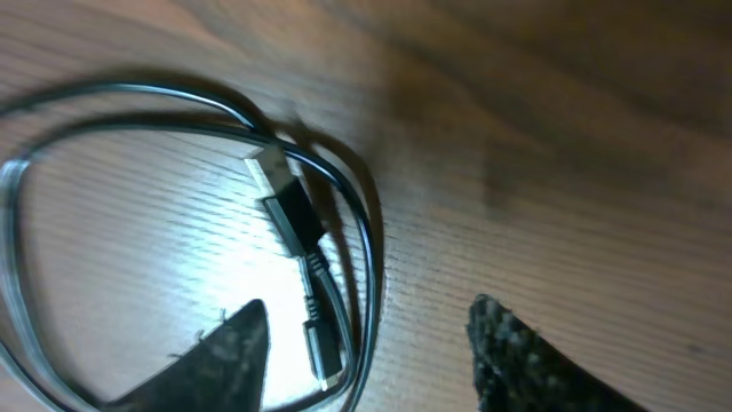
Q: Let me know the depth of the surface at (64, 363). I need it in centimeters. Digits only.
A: 15.3
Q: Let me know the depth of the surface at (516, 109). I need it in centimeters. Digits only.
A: 11.1
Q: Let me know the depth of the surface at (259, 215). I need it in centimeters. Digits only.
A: 12.7
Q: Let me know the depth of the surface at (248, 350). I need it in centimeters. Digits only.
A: 8.0
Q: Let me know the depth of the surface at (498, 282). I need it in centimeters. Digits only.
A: 12.9
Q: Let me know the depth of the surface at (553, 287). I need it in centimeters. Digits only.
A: 12.8
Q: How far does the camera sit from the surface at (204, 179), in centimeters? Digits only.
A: 12.4
